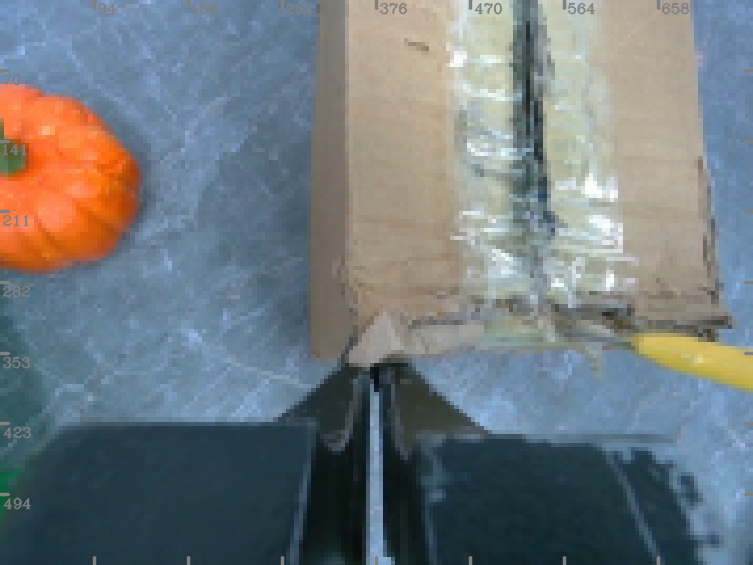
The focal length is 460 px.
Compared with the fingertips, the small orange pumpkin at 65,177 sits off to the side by 124 millimeters to the left.
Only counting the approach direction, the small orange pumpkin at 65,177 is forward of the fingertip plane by 69 millimeters.
